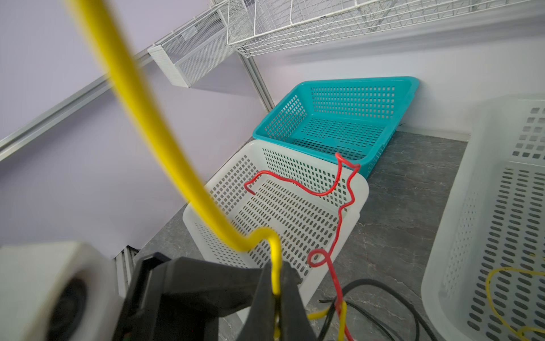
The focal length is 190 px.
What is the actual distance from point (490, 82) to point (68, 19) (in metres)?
0.883

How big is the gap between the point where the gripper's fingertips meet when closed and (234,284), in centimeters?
3.1

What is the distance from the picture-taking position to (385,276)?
0.990 ft

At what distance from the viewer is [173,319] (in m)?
0.107

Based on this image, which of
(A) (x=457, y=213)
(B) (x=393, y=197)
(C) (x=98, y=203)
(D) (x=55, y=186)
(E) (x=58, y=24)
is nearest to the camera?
(A) (x=457, y=213)

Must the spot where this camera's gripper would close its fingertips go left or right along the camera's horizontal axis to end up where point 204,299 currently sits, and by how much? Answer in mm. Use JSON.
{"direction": "left", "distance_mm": 41}

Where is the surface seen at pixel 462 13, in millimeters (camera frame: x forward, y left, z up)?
(208, -204, 154)

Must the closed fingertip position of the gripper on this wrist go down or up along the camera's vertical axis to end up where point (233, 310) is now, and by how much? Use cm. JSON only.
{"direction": "down", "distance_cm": 4.6}

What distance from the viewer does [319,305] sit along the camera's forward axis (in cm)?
31.4

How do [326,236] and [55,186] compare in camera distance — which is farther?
[55,186]

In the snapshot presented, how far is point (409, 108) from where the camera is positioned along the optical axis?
46.1cm

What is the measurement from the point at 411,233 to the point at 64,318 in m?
0.403

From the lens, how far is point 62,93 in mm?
462

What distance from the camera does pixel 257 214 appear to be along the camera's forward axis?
19.17 inches

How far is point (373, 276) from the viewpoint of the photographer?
0.308 metres

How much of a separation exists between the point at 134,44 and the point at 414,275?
793 millimetres

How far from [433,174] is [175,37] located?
2.351 ft

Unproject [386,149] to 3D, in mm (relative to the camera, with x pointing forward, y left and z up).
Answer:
(453, -264, 32)

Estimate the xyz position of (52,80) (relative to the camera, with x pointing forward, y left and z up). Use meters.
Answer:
(0.447, 0.523, 0.182)

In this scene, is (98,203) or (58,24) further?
(98,203)

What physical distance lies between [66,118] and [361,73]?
0.750m

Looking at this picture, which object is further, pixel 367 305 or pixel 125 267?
pixel 125 267

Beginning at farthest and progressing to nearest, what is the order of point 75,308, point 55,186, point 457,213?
point 55,186
point 457,213
point 75,308

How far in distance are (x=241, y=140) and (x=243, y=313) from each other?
30.82 inches

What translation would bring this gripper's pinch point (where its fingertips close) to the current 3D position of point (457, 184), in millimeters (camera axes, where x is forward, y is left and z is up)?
(149, -233, 25)

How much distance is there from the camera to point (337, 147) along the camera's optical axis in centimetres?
51.9

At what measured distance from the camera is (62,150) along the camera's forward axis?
486 millimetres
